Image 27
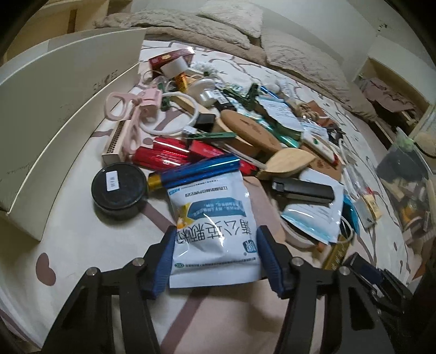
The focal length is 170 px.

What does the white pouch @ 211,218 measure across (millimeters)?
57 mm
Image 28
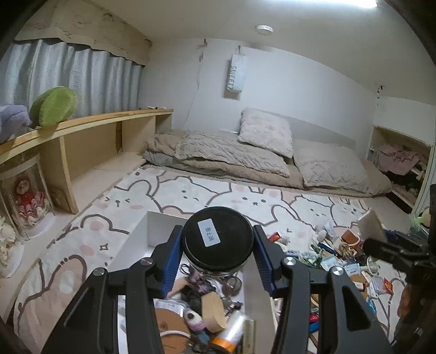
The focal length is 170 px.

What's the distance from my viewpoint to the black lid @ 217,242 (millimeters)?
104 mm
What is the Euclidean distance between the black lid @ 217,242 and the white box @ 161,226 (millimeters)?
309 mm
